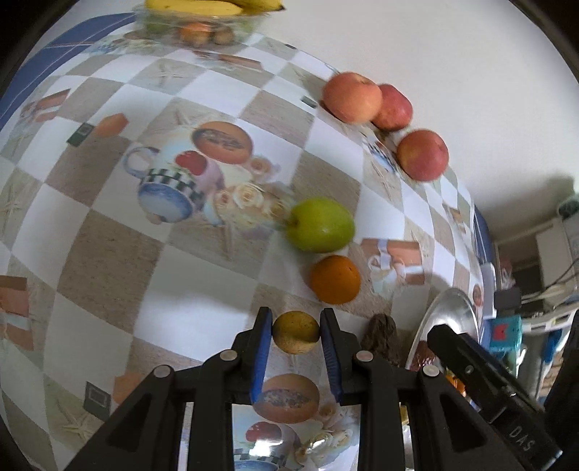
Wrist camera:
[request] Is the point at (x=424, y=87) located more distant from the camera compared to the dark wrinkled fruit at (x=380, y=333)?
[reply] Yep.
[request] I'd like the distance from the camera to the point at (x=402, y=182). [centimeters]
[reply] 25.4
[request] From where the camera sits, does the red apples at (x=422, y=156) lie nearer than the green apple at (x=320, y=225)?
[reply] Nope.
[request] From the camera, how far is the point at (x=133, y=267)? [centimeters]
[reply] 11.2
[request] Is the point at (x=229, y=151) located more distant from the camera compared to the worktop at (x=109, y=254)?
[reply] Yep.
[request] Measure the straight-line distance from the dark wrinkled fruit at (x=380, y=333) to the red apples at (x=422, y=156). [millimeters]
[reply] 227
